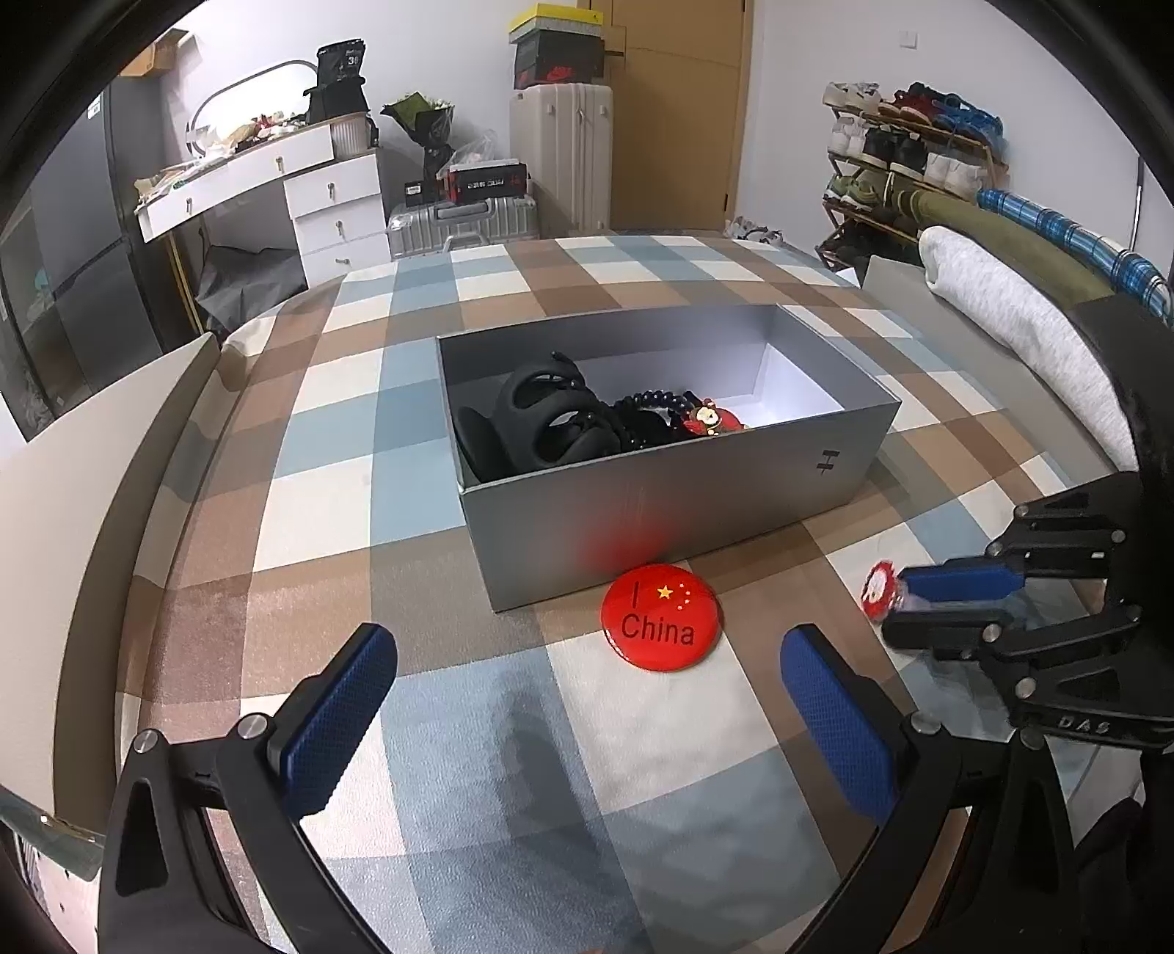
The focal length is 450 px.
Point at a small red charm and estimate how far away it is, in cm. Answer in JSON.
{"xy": [706, 419], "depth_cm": 20.0}
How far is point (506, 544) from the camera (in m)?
0.138
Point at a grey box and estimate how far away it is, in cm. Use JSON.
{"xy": [556, 531], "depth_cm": 14.1}
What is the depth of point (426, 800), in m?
0.115
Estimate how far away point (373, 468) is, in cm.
21.6
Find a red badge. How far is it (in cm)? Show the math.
Position in the image: (658, 614)
Edges: (601, 617), (718, 617)
Apparent span = 718 - 601 = 117 px
Real span ~ 4.3 cm
Distance = focal length * real span / apparent span = 450 * 4.3 / 117 = 16.5 cm
